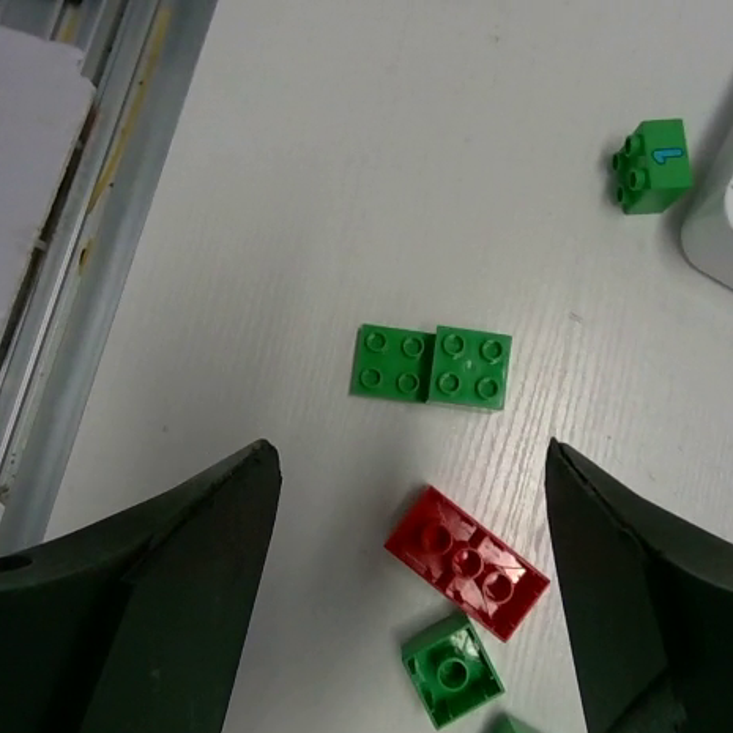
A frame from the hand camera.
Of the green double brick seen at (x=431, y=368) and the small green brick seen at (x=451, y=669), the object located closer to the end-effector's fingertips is the green double brick.
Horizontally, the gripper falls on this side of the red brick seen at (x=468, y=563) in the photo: left
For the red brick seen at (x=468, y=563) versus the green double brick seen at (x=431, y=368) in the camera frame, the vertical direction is down.
